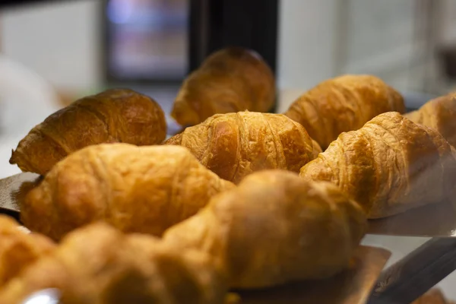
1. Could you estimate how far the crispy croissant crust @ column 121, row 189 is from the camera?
Roughly 56.1 centimeters from the viewpoint.
